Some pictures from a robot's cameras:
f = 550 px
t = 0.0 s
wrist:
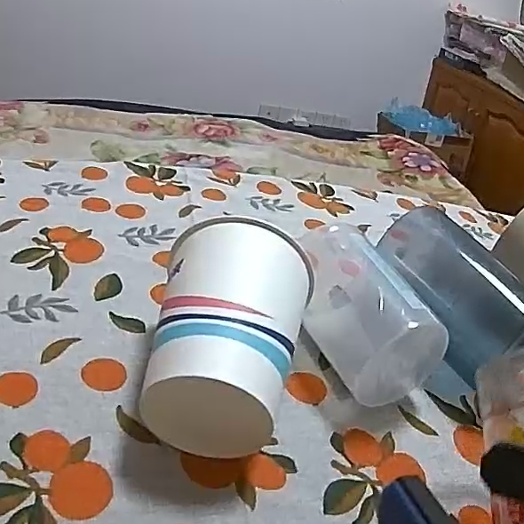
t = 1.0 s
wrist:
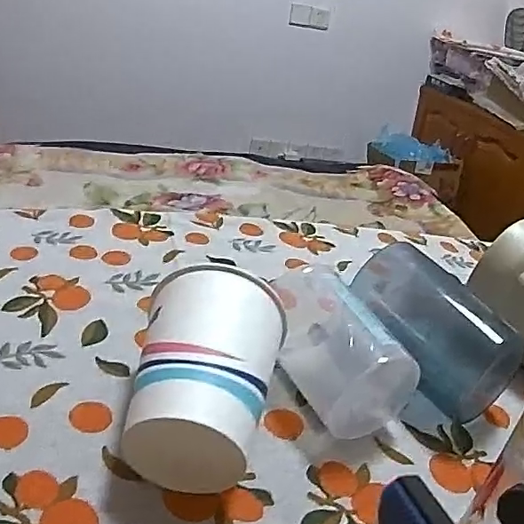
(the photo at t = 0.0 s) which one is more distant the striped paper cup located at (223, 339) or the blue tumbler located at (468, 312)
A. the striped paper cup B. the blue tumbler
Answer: B.
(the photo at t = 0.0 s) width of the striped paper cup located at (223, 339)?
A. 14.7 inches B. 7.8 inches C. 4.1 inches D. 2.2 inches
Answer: D.
